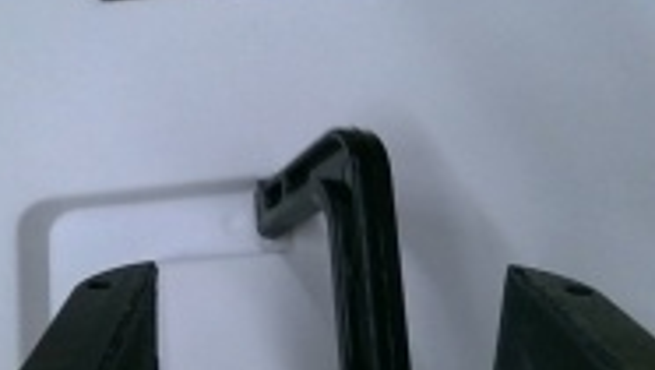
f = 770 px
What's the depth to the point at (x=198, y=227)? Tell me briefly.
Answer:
Looks like 161 mm.
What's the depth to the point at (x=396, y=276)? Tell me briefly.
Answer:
Looks like 111 mm.
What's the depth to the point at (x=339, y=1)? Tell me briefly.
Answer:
Looks like 168 mm.
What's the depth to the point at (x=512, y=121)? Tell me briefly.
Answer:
Looks like 160 mm.
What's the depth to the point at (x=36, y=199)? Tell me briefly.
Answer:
Looks like 161 mm.
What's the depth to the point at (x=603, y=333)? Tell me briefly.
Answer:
Looks like 84 mm.
